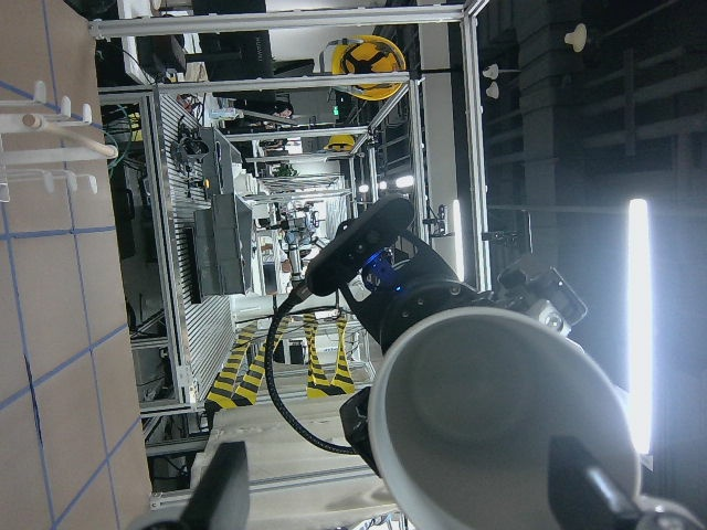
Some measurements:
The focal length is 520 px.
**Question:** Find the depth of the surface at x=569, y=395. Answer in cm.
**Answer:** 19.9 cm

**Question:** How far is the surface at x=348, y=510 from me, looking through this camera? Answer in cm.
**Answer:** 152.7 cm

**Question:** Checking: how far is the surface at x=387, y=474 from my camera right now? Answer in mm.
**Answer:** 189 mm

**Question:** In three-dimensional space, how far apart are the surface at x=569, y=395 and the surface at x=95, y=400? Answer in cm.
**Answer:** 102.7 cm

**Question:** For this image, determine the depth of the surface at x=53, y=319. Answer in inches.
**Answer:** 34.7 in

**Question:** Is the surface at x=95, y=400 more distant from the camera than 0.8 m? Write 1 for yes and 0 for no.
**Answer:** 1

